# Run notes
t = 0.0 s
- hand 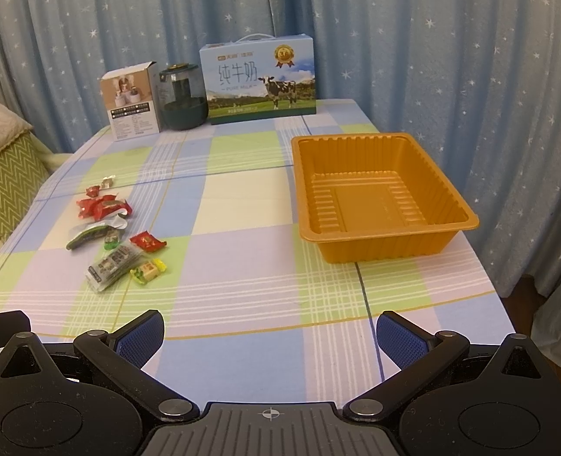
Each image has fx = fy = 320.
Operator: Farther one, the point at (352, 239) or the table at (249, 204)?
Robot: The table at (249, 204).
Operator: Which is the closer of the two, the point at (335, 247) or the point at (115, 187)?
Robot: The point at (335, 247).
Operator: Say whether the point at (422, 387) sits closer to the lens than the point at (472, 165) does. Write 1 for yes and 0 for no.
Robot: 1
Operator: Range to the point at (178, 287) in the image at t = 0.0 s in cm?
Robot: Around 38.3 cm.
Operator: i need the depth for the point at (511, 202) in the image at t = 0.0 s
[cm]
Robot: Around 98.2 cm.
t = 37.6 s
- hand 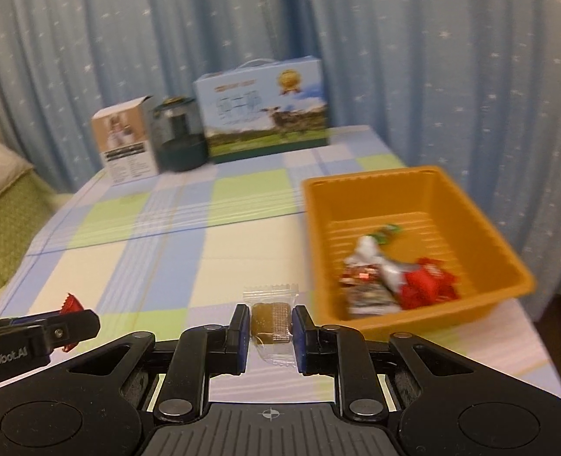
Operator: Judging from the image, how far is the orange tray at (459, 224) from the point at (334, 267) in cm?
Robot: Around 17.3 cm.
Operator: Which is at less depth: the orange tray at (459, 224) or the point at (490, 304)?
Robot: The point at (490, 304).
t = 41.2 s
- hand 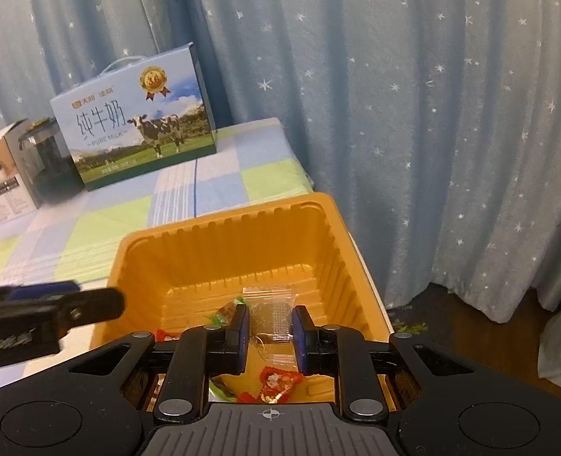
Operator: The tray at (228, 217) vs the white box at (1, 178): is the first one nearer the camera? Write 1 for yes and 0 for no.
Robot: 1
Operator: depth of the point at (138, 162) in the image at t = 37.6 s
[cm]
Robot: Around 72.6 cm.
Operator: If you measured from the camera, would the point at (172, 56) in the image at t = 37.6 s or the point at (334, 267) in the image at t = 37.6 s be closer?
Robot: The point at (334, 267) in the image at t = 37.6 s.
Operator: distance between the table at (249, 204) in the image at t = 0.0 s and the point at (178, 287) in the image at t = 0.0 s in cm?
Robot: Around 18.5 cm.
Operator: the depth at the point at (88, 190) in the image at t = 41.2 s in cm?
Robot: Around 56.1 cm.
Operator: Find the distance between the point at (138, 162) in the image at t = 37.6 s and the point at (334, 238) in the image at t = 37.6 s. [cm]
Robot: Around 52.8 cm.
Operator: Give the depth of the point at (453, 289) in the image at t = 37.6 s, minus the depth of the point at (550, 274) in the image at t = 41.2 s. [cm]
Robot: -59.5 cm.
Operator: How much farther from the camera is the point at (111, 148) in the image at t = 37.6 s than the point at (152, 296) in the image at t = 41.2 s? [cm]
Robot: 39.0 cm.
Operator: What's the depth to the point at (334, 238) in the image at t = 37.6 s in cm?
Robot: Around 45.1 cm.
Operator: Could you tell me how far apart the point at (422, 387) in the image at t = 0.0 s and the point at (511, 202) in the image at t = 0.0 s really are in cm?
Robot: Around 123.9 cm.
